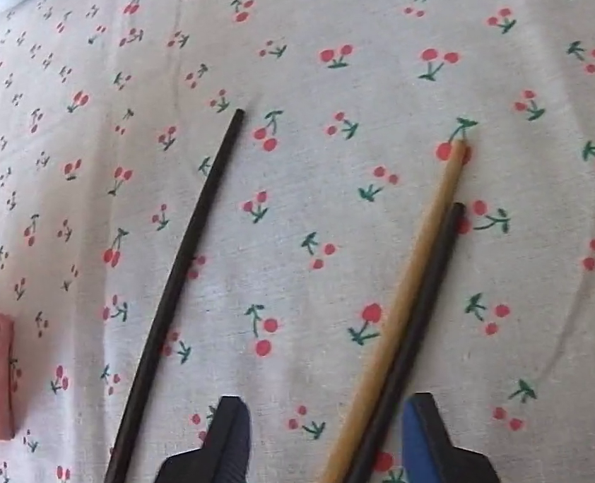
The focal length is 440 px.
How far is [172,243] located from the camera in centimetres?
21.3

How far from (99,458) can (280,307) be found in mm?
107

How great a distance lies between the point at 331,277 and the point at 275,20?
4.98 inches

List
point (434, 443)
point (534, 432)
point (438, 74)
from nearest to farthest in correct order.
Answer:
point (434, 443), point (534, 432), point (438, 74)

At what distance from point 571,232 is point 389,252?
59 mm

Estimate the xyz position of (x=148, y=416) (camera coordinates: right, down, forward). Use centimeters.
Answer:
(-5.9, 6.8, 19.3)

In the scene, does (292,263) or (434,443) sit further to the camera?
(292,263)

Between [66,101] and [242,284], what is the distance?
7.18 inches

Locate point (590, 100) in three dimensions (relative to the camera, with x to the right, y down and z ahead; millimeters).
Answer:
(96, -48, 150)

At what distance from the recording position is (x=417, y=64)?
18.5cm

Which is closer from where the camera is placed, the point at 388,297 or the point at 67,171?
the point at 388,297

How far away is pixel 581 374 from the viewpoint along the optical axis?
12.9 centimetres

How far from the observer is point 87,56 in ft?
0.95

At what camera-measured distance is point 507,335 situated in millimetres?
143

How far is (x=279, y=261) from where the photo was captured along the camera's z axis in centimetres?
18.7

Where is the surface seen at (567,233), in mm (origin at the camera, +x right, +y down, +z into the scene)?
(81, -3, 143)

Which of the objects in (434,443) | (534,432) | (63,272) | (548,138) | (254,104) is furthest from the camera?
(63,272)

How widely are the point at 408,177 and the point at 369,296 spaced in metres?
0.04

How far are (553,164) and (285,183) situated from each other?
97 mm

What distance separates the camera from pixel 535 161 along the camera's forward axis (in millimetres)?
154

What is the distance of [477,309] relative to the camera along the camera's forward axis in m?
0.15

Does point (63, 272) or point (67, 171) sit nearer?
point (63, 272)

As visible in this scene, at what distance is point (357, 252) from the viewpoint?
0.17m
